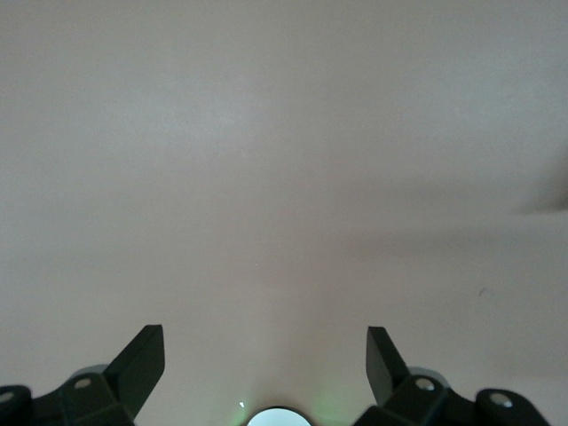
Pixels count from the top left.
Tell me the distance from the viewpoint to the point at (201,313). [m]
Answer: about 0.668 metres
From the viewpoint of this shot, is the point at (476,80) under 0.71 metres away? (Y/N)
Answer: Y
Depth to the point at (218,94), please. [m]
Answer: about 0.581 metres
